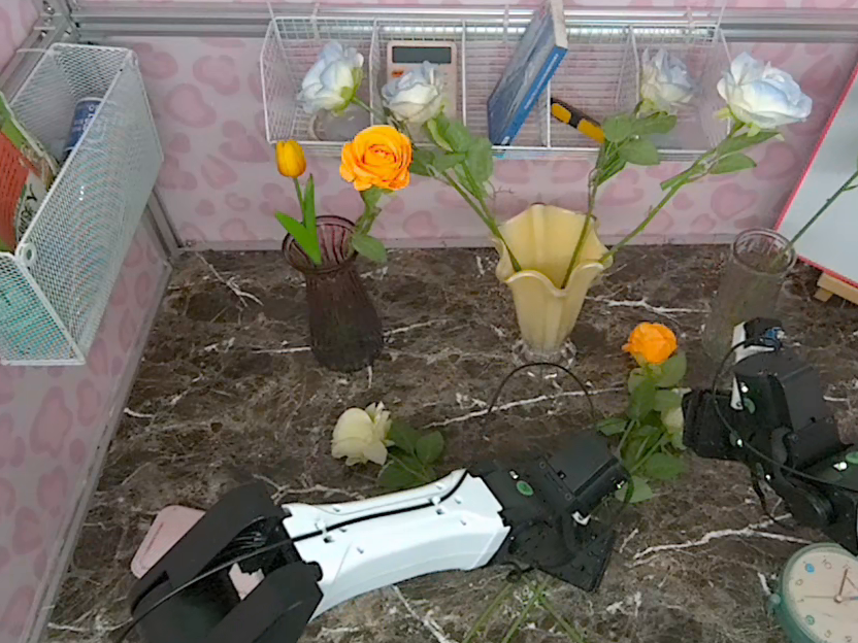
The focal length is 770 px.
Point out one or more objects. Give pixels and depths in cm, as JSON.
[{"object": "blue white rose one", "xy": [331, 83], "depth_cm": 80.5}, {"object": "blue white rose two", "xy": [664, 82], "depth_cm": 83.8}, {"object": "blue book", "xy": [534, 61], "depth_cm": 89.6}, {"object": "green alarm clock", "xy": [833, 619], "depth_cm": 82.8}, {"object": "white calculator", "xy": [403, 56], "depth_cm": 96.9}, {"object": "white wire side basket", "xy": [42, 302], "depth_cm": 74.5}]
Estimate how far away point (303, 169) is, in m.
0.93
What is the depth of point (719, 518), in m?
0.94
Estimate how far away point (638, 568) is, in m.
0.90
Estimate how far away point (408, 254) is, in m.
1.23
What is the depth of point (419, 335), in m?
1.12
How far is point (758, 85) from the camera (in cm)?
69.8
